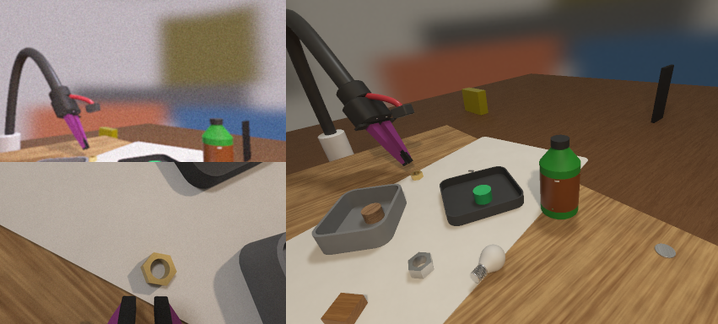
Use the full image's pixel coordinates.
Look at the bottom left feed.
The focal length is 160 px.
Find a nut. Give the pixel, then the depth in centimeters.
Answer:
[166, 265], 14.1 centimeters

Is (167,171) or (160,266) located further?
(167,171)

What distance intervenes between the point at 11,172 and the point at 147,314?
17.4cm

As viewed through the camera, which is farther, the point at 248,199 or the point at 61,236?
the point at 248,199

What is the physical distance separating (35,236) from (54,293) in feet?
0.17

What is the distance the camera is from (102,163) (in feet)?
0.54

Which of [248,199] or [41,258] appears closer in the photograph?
[41,258]

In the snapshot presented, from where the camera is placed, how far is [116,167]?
6.53 inches

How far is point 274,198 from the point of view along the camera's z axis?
0.20 m

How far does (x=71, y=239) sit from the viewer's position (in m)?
0.14

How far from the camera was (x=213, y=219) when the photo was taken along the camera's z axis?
0.17m

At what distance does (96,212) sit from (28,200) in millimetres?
58

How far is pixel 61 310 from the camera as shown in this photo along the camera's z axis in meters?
0.13

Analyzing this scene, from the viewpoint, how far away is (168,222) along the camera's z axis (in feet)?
0.53

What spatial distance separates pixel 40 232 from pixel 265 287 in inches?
7.95

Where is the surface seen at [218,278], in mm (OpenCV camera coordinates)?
(74, 34, 156)

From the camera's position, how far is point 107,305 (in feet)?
0.44

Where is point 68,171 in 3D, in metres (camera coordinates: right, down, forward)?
(-0.072, -0.069, 0.155)
